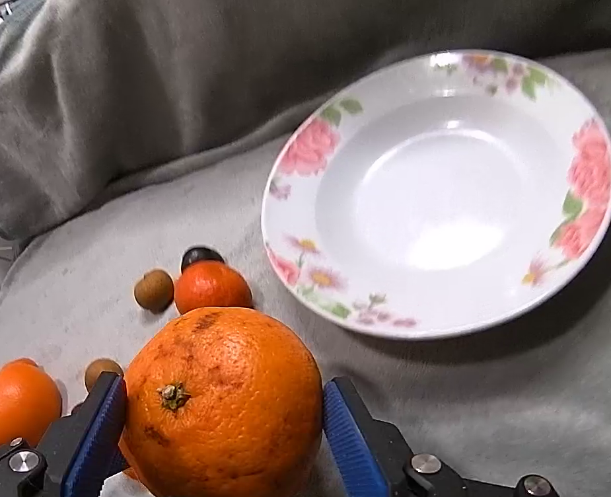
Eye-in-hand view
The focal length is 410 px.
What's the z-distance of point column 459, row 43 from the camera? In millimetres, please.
It's roughly 239 millimetres from the lens.
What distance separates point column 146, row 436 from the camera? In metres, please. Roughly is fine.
Depth: 0.10 metres.
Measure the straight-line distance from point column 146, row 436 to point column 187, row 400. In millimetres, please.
Straight line: 17 millimetres.
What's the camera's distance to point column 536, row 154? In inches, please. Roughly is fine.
Close to 7 inches.
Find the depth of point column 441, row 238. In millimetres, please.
182 millimetres or so.
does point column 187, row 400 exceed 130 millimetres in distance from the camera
no
